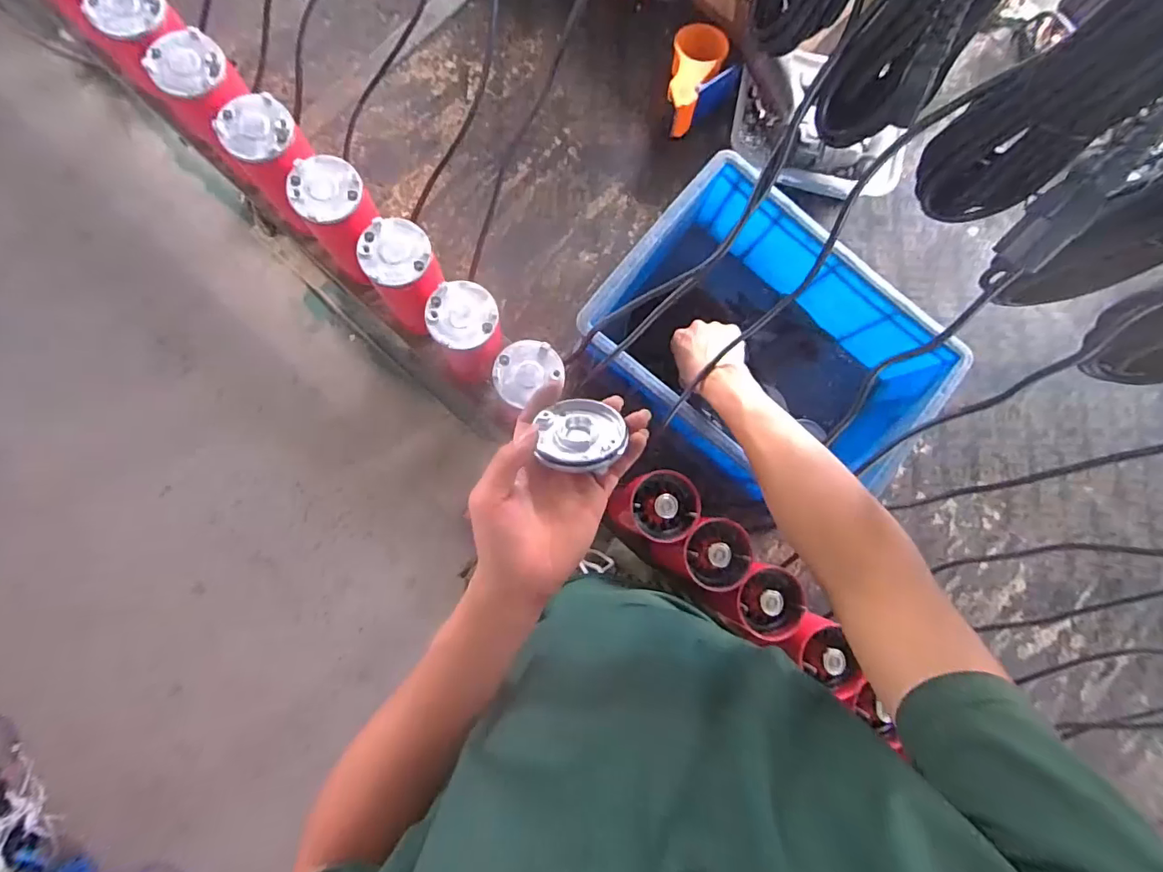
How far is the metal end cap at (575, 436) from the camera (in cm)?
38.5
